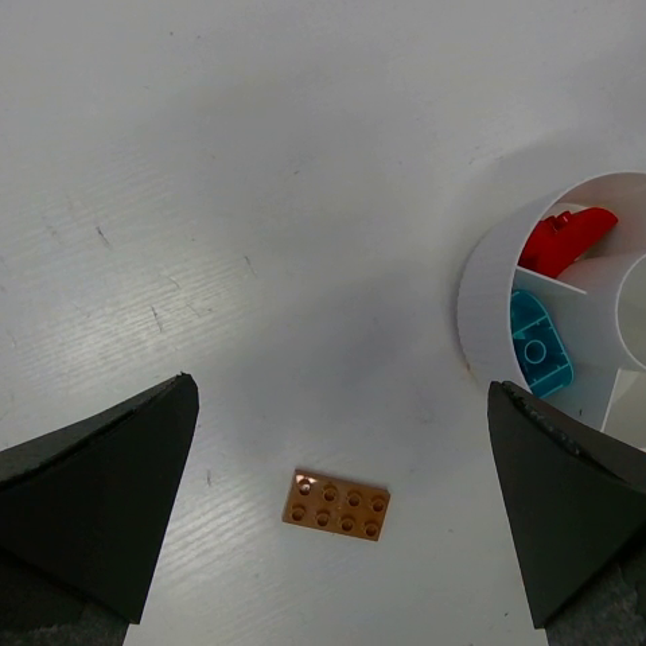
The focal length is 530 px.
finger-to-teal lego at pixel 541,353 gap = 17.7 centimeters
